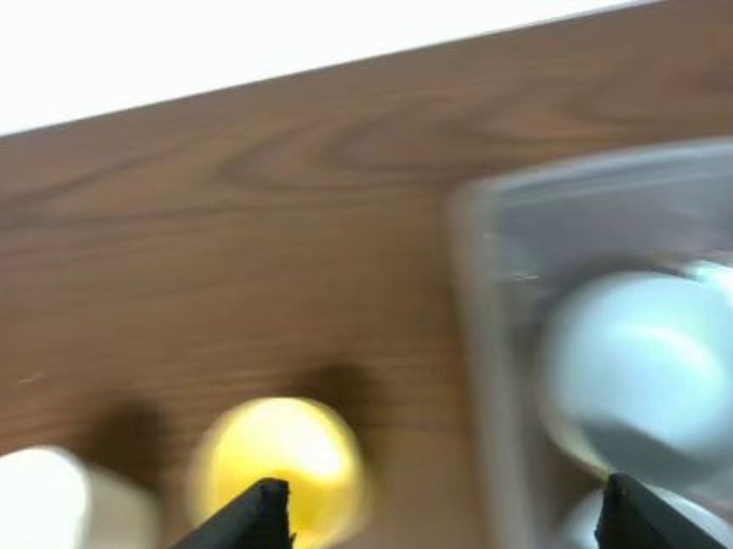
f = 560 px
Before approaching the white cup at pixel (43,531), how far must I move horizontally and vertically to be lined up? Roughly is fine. 8 in left, 6 in down
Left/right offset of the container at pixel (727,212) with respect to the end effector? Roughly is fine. 7 in right
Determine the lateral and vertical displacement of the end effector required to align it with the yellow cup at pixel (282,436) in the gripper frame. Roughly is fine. 3 in left, 5 in down
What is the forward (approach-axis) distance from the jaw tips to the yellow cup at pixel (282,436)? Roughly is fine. 7 in
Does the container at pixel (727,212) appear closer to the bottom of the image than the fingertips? no
